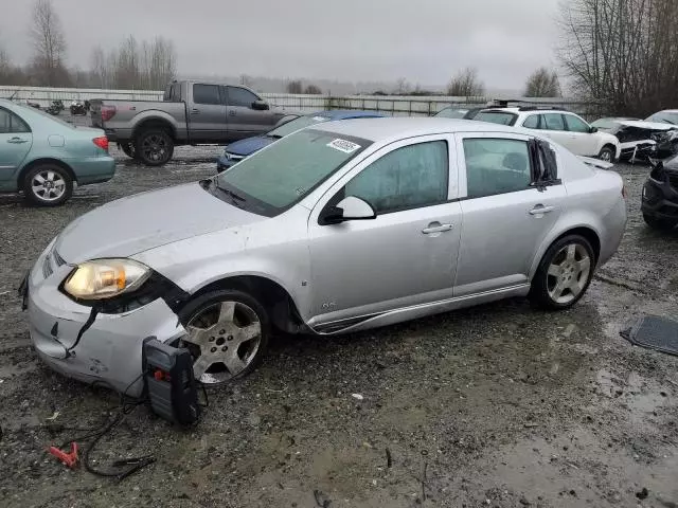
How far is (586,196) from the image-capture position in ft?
15.3

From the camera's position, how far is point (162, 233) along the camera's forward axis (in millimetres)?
3279

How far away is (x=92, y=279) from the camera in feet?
9.96

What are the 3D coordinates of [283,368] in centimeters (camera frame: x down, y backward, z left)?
(75, -371, 36)

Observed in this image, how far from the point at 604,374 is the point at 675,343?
3.12ft

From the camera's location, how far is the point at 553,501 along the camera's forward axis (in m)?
2.62

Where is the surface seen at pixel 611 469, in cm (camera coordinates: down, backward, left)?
(109, -287, -138)

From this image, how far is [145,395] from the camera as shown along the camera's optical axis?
10.1ft

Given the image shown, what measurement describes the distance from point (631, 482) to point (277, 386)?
1.97 m

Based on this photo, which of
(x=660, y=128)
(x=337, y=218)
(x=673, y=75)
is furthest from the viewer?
(x=673, y=75)

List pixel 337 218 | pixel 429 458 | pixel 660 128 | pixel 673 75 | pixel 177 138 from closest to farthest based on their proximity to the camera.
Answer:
pixel 429 458 → pixel 337 218 → pixel 177 138 → pixel 660 128 → pixel 673 75

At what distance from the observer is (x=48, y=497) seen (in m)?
2.48

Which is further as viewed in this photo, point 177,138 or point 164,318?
point 177,138

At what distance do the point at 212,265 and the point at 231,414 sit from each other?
843 millimetres

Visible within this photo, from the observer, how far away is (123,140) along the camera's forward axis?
12320 mm

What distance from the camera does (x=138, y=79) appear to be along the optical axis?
222 feet

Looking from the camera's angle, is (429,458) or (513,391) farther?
(513,391)

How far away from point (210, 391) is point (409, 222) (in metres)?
1.66

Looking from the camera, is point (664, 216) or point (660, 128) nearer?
point (664, 216)

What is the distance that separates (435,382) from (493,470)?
868 millimetres

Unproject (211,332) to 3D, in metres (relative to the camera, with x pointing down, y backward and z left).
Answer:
(0.46, -3.31, 0.74)

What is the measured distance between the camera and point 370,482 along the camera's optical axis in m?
2.69

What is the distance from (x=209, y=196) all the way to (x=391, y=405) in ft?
6.29
